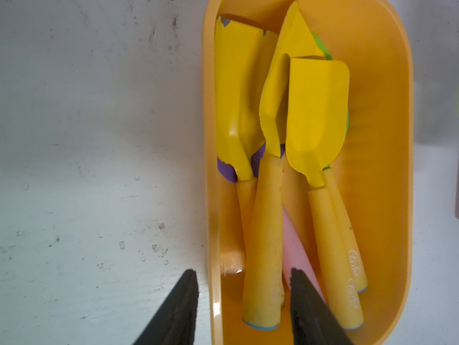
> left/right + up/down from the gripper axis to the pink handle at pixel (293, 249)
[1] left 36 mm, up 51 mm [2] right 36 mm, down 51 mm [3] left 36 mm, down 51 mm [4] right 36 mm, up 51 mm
[2]
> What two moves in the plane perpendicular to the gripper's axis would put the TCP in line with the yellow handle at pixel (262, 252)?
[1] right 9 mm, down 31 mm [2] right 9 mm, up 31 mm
[1]
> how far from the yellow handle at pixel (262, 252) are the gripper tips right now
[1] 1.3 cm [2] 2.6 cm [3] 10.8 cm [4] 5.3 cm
[4]
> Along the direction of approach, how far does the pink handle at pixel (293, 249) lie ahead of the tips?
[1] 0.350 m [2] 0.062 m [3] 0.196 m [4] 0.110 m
[2]
